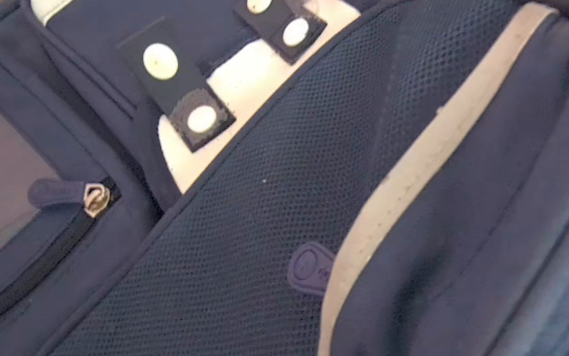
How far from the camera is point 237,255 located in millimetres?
160

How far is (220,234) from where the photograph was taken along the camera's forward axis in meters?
0.167

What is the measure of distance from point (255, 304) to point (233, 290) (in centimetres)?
1.0

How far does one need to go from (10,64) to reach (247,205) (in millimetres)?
185

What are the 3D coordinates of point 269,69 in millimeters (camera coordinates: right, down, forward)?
(-4, -46, 229)

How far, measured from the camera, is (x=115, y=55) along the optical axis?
256 millimetres

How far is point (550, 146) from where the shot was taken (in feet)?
0.234

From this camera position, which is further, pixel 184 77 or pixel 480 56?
pixel 184 77

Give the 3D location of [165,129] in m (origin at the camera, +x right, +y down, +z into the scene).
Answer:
(-0.052, -0.018, 0.231)

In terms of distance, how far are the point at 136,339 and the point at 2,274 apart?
0.308 feet

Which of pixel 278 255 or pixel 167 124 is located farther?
pixel 167 124

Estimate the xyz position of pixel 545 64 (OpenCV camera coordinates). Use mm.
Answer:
(52, -22, 84)

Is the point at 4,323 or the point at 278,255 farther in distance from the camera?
the point at 4,323

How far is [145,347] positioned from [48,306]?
0.080 metres

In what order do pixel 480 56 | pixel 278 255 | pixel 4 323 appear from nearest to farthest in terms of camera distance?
1. pixel 480 56
2. pixel 278 255
3. pixel 4 323

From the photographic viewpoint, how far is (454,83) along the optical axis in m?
0.103

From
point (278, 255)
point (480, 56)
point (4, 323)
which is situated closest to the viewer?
point (480, 56)

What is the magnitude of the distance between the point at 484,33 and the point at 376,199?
0.044 m

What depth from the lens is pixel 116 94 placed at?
248 millimetres

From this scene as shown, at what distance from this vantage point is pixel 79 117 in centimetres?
26.8

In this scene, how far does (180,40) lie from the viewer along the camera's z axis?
25.2 cm

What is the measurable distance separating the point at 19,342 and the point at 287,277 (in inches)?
5.54

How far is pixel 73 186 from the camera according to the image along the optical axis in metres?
0.239
